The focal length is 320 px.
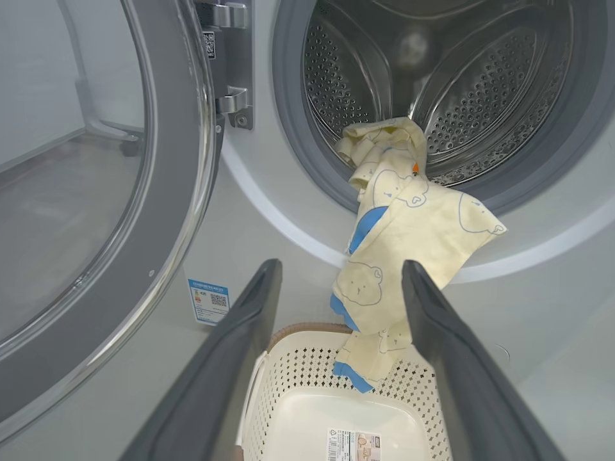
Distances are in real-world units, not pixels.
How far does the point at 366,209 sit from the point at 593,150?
0.801 feet

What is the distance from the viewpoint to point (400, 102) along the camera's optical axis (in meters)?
0.624

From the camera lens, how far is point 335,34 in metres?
0.555

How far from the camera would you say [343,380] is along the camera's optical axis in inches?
20.04

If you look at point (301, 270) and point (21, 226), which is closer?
point (21, 226)

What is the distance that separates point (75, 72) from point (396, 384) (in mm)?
536

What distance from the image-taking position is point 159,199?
0.764 feet

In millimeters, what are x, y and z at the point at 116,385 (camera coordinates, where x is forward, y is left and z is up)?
(522, 300, -245)

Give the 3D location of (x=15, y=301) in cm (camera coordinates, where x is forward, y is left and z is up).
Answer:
(22.9, 20.1, -4.9)

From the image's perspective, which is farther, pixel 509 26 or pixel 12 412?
pixel 509 26

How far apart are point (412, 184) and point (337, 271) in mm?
158

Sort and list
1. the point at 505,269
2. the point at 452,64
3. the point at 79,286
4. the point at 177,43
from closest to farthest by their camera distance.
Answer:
the point at 177,43, the point at 79,286, the point at 505,269, the point at 452,64

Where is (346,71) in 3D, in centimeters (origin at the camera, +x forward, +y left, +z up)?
(58.2, -7.4, 30.4)

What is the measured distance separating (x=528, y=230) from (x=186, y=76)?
387 mm

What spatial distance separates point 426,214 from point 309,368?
12.24 inches

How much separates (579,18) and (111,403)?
763 millimetres

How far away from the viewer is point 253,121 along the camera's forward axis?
0.349 metres

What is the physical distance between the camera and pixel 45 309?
0.794 ft

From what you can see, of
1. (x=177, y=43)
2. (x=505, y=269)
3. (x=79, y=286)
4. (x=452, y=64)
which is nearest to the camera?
(x=177, y=43)

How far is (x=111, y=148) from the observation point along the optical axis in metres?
0.233

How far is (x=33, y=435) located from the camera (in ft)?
1.541

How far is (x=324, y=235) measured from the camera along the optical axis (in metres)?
0.426

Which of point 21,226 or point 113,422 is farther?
point 113,422
